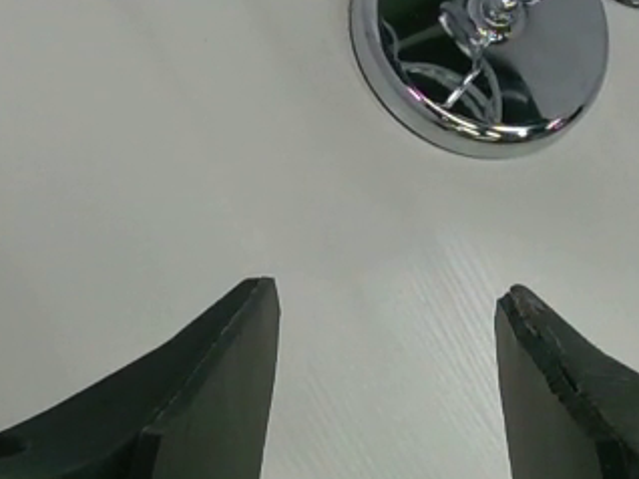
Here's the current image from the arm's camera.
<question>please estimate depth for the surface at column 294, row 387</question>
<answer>0.373 meters</answer>
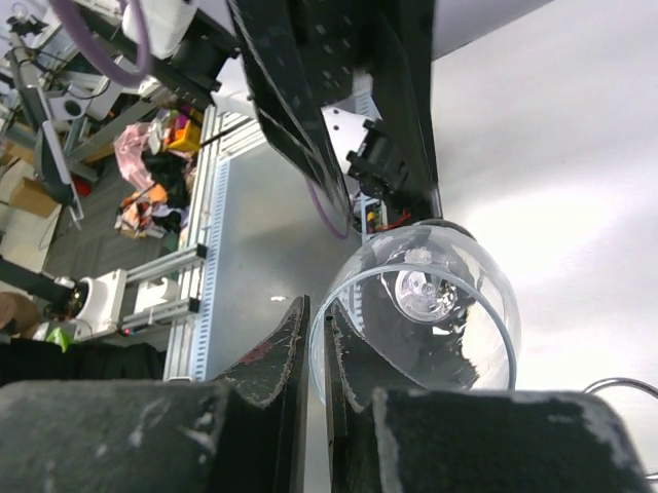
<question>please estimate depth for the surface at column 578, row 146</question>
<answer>0.495 meters</answer>
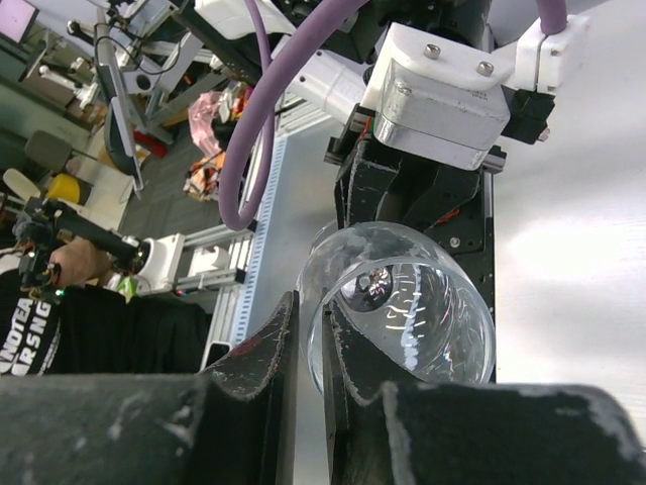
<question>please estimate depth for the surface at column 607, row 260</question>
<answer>0.423 meters</answer>
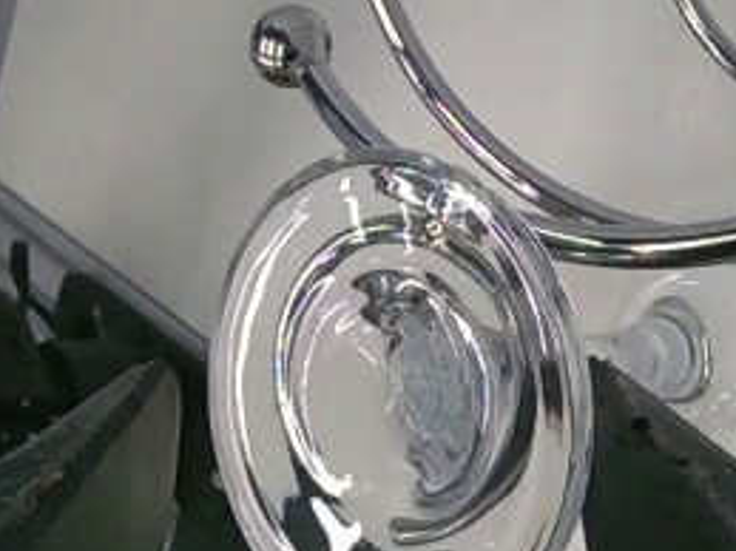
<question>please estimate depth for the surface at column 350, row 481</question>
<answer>0.163 meters</answer>
